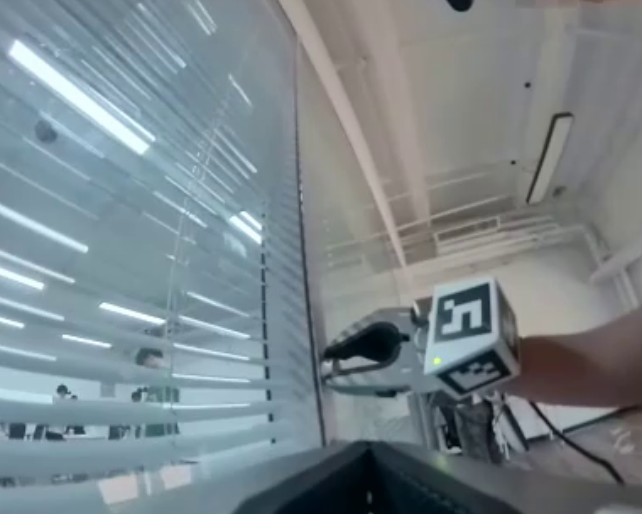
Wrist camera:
**Question:** For this image, is the camera closer to pixel 570,229 or not, when compared with pixel 272,176? Answer yes or no.
**Answer:** No

**Question:** Work out how much farther pixel 408,158 lies from the camera than pixel 514,389 does.
**Answer:** Estimated 2.60m.

**Question:** distance from camera to pixel 404,144?
**Answer:** 2.65m or so.

**Question:** Guess how far pixel 505,158 is from the lens.
**Answer:** Roughly 2.59m.

**Question:** What distance separates pixel 455,137 from the camera?
**Answer:** Maybe 2.52m.

**Question:** How far apart are pixel 505,158 and pixel 404,144 in real space, point to point?
**Answer:** My estimate is 1.26m.

**Question:** how far away is pixel 408,158 from pixel 570,229
**Answer:** ~2.44m

